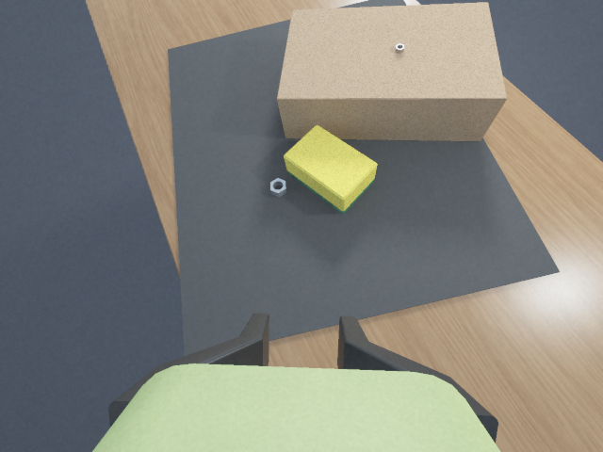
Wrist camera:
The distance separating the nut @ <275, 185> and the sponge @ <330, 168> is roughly 0.077 metres.
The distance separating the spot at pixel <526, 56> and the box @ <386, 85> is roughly 1.577 metres.
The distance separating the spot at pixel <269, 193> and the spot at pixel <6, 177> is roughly 1.751 metres.
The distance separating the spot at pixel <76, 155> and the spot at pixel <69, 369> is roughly 0.956 metres.
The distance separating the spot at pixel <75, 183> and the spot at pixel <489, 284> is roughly 1.671 metres.
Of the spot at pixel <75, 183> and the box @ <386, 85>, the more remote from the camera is the spot at pixel <75, 183>.
